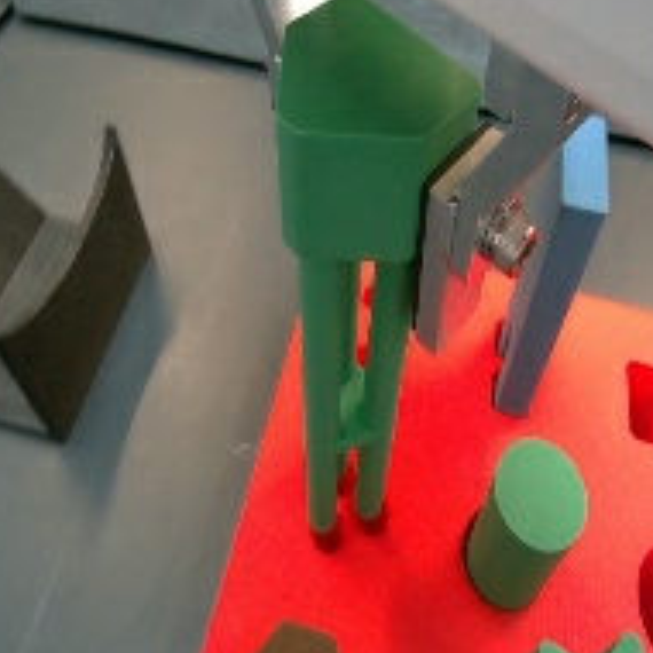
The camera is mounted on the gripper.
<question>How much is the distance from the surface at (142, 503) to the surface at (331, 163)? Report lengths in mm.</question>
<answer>~223 millimeters</answer>
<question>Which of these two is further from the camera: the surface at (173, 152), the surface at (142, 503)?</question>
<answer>the surface at (173, 152)</answer>
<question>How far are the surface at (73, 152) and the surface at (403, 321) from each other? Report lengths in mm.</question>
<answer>~363 millimeters</answer>
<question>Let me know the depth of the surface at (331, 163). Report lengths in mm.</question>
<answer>~117 millimeters</answer>
